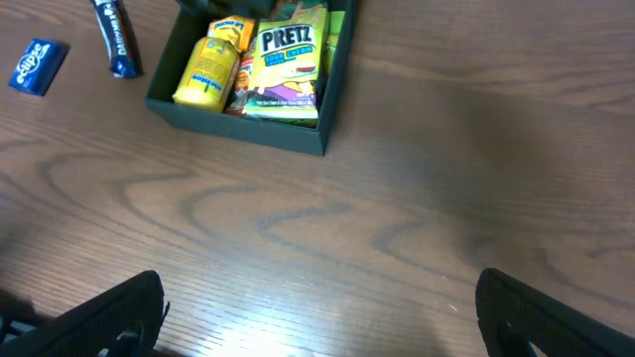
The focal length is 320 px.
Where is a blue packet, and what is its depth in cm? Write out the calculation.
Location: (45, 54)
Opposite edges: (25, 91), (51, 41)
Span in pixels = sqrt((51 - 25)^2 + (91 - 41)^2) = 56 px
Actual span ≈ 7.9 cm
Distance from the camera = focal length * actual span / span in pixels = 320 * 7.9 / 56 = 45.1 cm
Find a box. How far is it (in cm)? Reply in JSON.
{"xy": [301, 139], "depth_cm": 35.1}
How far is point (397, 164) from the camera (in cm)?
38.6
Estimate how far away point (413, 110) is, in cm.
40.2
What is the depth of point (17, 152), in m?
0.43
